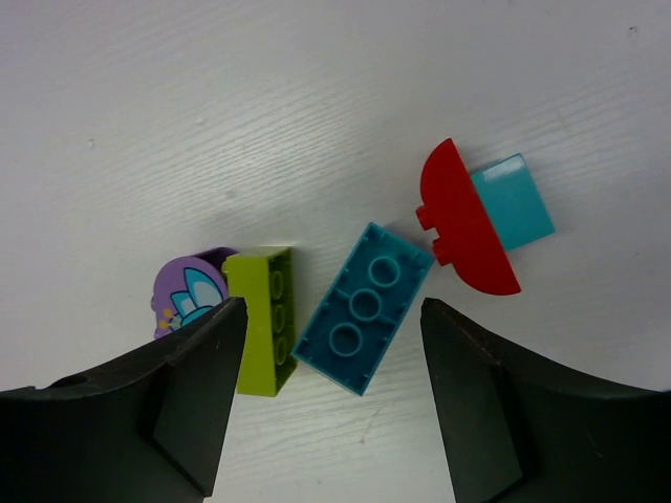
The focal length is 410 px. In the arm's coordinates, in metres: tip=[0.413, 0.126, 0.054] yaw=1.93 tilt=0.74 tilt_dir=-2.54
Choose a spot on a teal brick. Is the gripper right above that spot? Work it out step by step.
Teal brick: pixel (364, 306)
Going straight down, the gripper lands at: (339, 298)
Offset right in the picture ≈ 0.009 m
Offset up in the picture ≈ -0.004 m
Picture right, in the arm's axes = (cos(yaw), sin(yaw)) = (cos(1.93), sin(1.93)) = (-0.352, 0.936)
Picture up, in the arm's axes = (-sin(yaw), cos(yaw)) = (-0.936, -0.352)
Move = offset right × picture right + offset up × picture up = 0.009 × (-0.352, 0.936) + (-0.004) × (-0.936, -0.352) = (0.001, 0.010) m
Target = tip + move = (0.413, 0.126) + (0.001, 0.010) = (0.414, 0.136) m
Distance to move = √(0.001² + 0.010²) = 0.010 m
Lined up (within 0.02 m)? 0.010 < 0.02, so yes
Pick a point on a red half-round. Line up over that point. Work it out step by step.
Red half-round: pixel (461, 220)
Going straight down, the gripper lands at: (339, 298)
Offset right in the picture ≈ 0.045 m
Offset up in the picture ≈ 0.030 m
Picture right, in the arm's axes = (cos(yaw), sin(yaw)) = (cos(1.93), sin(1.93)) = (-0.352, 0.936)
Picture up, in the arm's axes = (-sin(yaw), cos(yaw)) = (-0.936, -0.352)
Move = offset right × picture right + offset up × picture up = 0.045 × (-0.352, 0.936) + 0.030 × (-0.936, -0.352) = (-0.044, 0.032) m
Target = tip + move = (0.413, 0.126) + (-0.044, 0.032) = (0.369, 0.158) m
Distance to move = √((-0.044)² + 0.032²) = 0.054 m
Already lined up (within 0.02 m)? 0.054 ≥ 0.02, so no
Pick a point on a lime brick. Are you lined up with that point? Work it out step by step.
Lime brick: pixel (263, 315)
Going straight down, the gripper lands at: (339, 298)
Offset right in the picture ≈ -0.035 m
Offset up in the picture ≈ -0.011 m
Picture right, in the arm's axes = (cos(yaw), sin(yaw)) = (cos(1.93), sin(1.93)) = (-0.352, 0.936)
Picture up, in the arm's axes = (-sin(yaw), cos(yaw)) = (-0.936, -0.352)
Move = offset right × picture right + offset up × picture up = -0.035 × (-0.352, 0.936) + (-0.011) × (-0.936, -0.352) = (0.023, -0.029) m
Target = tip + move = (0.413, 0.126) + (0.023, -0.029) = (0.436, 0.097) m
Distance to move = √(0.023² + (-0.029)²) = 0.037 m
Lined up (within 0.02 m)? 0.037 ≥ 0.02, so no
